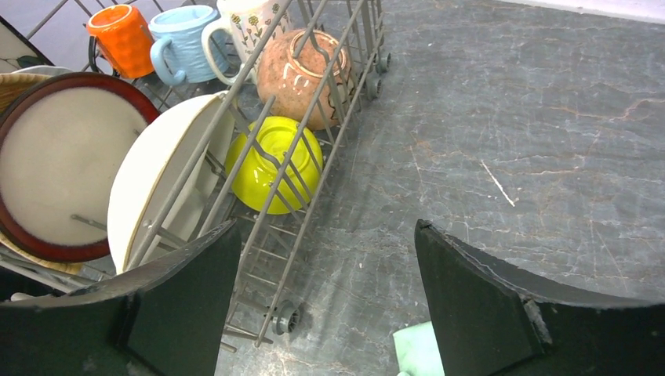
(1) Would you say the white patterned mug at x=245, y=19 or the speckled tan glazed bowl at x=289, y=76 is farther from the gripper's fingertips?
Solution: white patterned mug
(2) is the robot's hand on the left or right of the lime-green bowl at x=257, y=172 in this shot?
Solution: right
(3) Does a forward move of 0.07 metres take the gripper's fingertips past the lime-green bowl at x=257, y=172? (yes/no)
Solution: No
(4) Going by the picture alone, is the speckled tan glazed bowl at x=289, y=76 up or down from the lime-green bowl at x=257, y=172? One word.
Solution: up
